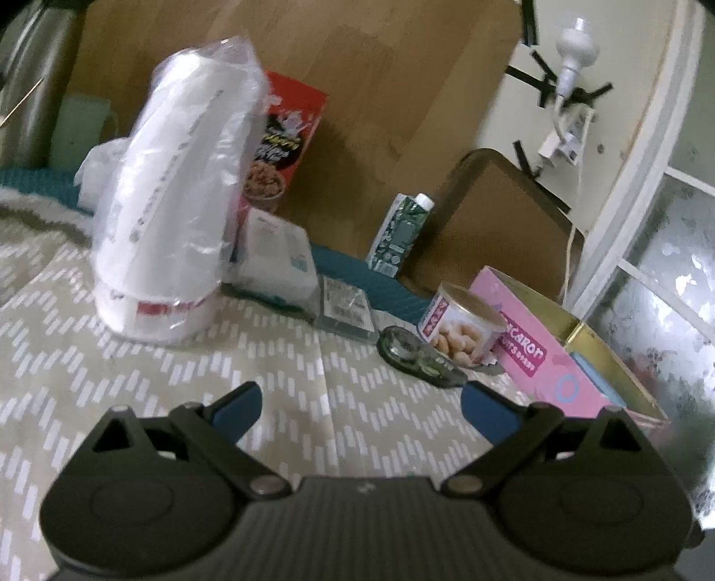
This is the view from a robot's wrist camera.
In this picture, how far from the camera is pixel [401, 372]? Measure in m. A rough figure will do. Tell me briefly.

Measured from the camera, pixel [401, 372] is 0.26 m away.

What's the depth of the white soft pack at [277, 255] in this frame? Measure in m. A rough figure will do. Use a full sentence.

From the viewpoint of this photo, the white soft pack at [277, 255] is 0.25 m away.

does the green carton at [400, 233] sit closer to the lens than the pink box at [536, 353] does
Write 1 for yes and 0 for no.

0

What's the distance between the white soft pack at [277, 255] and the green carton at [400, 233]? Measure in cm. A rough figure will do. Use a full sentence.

distance from the white soft pack at [277, 255] to the green carton at [400, 233] is roughly 25 cm

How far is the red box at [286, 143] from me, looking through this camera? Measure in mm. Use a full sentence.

In this image, the depth of the red box at [286, 143] is roughly 328 mm.

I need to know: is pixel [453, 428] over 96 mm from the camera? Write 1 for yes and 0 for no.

1

